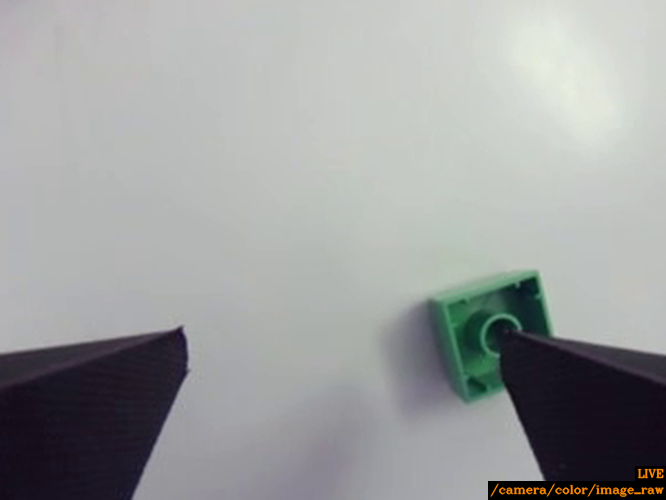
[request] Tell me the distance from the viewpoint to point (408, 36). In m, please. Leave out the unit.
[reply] 0.164
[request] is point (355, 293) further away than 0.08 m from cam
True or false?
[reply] true
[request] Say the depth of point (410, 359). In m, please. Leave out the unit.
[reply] 0.159
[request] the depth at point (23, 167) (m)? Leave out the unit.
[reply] 0.158
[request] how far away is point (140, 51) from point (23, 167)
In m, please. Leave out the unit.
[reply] 0.061
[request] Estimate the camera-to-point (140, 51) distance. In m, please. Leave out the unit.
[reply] 0.161
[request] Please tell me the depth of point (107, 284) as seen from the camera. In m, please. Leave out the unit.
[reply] 0.157
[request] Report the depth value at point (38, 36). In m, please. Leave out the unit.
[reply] 0.160
